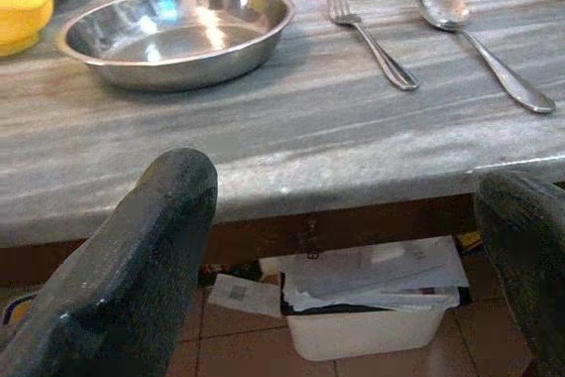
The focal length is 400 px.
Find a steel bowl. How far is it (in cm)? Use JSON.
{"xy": [188, 38], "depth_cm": 32.7}
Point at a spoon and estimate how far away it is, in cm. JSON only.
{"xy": [443, 9], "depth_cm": 33.8}
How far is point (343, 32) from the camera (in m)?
0.347
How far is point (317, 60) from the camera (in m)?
0.308
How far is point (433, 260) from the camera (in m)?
0.692
